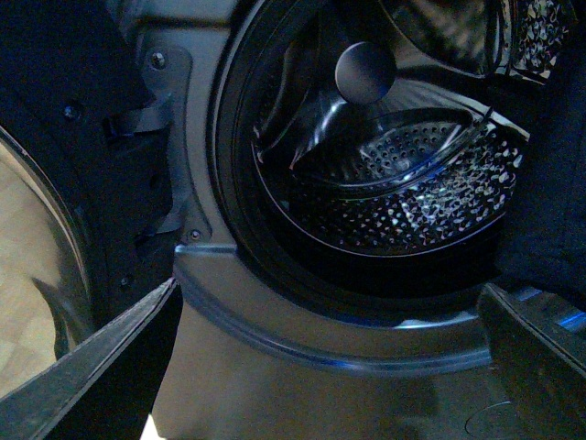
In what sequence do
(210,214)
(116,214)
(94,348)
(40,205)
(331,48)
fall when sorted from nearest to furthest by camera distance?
(94,348), (40,205), (116,214), (210,214), (331,48)

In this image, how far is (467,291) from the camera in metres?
0.42

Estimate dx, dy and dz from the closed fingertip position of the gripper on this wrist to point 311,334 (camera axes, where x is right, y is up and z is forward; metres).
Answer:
(0.011, -0.104, 0.310)

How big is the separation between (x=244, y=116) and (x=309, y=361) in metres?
0.29

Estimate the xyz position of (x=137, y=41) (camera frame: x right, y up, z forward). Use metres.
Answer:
(-0.103, 0.122, 0.241)

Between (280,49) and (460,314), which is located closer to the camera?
(280,49)

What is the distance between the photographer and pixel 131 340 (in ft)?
0.24

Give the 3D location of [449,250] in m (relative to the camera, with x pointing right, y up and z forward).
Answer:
(0.235, -0.038, 0.548)

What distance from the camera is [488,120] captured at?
26.33 inches

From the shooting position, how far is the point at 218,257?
13.71 inches

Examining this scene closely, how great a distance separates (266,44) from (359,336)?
31.5cm

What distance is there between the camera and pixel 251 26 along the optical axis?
241 millimetres

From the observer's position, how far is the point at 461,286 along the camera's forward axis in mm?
428

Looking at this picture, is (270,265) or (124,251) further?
(270,265)

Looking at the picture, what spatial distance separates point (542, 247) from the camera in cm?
26.0

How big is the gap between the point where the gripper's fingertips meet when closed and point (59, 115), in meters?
0.17

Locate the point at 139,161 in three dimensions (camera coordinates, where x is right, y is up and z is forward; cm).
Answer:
(-10.2, 4.2, 24.2)

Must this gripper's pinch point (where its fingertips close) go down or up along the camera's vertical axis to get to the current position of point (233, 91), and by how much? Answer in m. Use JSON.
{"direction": "up", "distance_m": 0.116}

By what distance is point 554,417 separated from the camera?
0.244 feet

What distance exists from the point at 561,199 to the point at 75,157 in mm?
308

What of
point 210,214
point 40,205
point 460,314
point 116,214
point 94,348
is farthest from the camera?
point 460,314

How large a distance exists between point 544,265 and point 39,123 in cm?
32.5

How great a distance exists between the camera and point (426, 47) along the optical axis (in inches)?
26.08

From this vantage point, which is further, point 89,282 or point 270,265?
point 270,265

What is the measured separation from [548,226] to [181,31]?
0.935 feet

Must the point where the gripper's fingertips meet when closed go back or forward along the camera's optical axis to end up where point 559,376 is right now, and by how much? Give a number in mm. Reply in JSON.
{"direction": "back", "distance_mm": 29}

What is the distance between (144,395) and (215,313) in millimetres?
307
